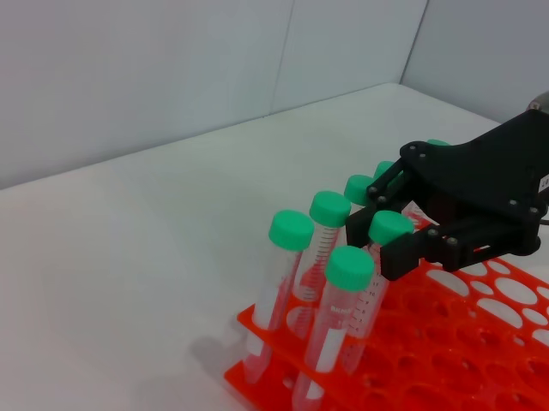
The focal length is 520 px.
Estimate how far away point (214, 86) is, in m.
0.577
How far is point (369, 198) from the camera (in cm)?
29.5
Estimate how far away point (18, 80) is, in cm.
39.7
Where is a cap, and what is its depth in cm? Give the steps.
Pixel: (390, 226)
Edge pixels: (369, 235), (405, 217)
Apparent size = sqrt((405 - 369)^2 + (235 - 217)^2) = 40 px
Actual size ≈ 2.0 cm
Depth = focal length * actual size / apparent size = 520 * 2.0 / 40 = 26.0 cm
